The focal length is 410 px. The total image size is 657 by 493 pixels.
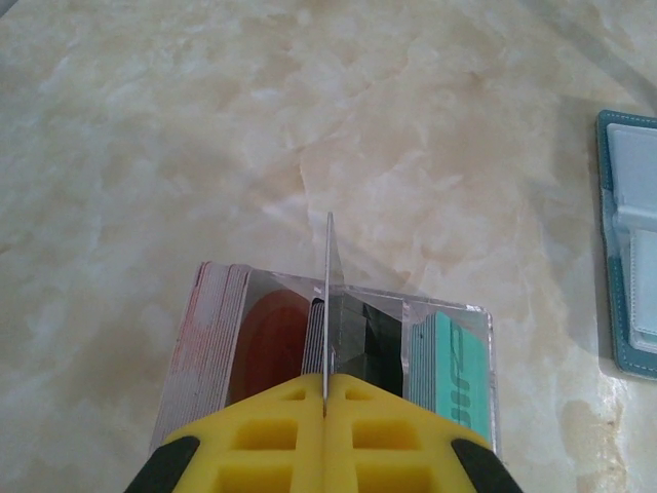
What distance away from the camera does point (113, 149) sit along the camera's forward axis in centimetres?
24.3

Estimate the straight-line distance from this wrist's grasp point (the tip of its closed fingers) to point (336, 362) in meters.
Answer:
0.03

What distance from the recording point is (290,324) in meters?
0.13

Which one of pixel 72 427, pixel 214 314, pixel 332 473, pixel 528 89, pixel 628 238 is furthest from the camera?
pixel 528 89

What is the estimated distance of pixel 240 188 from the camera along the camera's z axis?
0.755 ft

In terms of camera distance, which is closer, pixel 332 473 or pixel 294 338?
pixel 332 473

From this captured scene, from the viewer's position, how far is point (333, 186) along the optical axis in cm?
23.1

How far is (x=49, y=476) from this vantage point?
17.0 centimetres

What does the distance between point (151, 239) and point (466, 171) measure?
181mm

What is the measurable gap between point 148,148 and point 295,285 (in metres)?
0.16

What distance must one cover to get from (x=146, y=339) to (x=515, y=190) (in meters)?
0.21

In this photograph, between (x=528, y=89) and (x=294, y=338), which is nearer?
(x=294, y=338)

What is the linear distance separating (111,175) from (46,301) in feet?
0.26

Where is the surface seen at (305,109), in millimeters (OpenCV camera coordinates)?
(-10, -89, 255)

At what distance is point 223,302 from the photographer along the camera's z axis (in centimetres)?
12.0

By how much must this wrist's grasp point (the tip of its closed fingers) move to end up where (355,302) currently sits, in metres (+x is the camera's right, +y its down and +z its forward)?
(0.011, -0.015, 0.052)

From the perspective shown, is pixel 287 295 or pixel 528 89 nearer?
pixel 287 295

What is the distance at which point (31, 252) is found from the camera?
0.21 meters

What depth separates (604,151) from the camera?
9.15 inches

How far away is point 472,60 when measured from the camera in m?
0.27

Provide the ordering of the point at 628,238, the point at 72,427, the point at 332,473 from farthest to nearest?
1. the point at 628,238
2. the point at 72,427
3. the point at 332,473

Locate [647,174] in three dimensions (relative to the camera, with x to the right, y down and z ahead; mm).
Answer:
(181, -42, 222)

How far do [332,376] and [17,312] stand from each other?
7.50 inches

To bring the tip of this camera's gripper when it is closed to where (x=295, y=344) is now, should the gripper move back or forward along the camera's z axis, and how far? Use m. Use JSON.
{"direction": "forward", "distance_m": 0.040}

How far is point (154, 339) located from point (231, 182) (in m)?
0.10

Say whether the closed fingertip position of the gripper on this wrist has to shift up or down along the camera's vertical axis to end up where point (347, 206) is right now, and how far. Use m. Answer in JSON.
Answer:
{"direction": "up", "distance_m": 0.058}

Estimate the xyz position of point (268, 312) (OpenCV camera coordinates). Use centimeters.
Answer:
(-1.7, 2.0, 12.7)
